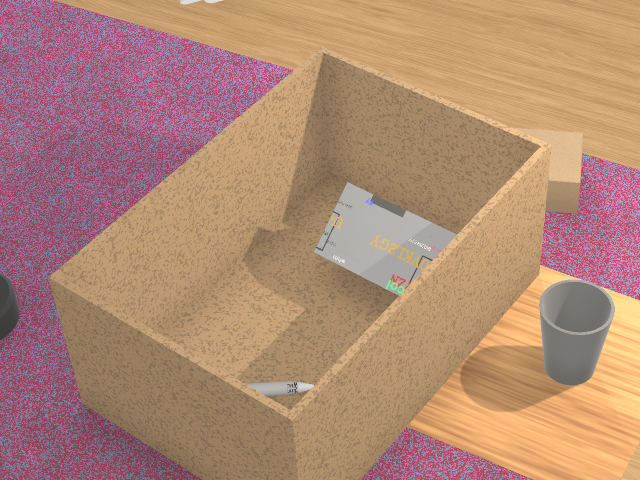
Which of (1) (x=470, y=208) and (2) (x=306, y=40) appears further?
(2) (x=306, y=40)

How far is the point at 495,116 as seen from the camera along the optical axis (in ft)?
9.467

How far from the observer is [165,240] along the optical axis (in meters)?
1.276

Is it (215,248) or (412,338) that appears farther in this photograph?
(215,248)

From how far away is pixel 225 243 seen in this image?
1.364 metres

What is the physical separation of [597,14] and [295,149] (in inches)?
74.01

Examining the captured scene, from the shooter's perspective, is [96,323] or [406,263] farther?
[406,263]

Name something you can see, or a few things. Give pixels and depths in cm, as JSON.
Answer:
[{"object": "cup", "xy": [574, 315], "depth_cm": 128.0}]

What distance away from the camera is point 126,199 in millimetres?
1480

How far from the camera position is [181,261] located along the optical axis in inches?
51.68

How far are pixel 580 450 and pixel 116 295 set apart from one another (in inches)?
17.08

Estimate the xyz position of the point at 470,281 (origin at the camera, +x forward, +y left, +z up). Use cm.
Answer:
(123.2, -13.3, -3.7)

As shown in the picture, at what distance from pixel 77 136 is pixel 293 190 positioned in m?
0.282

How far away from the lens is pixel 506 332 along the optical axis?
4.346 feet

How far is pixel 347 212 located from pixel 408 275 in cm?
9.0

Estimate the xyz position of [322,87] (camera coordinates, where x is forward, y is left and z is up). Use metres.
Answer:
(1.392, -0.002, 0.153)

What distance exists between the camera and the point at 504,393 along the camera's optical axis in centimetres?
127.3

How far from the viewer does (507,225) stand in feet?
4.097
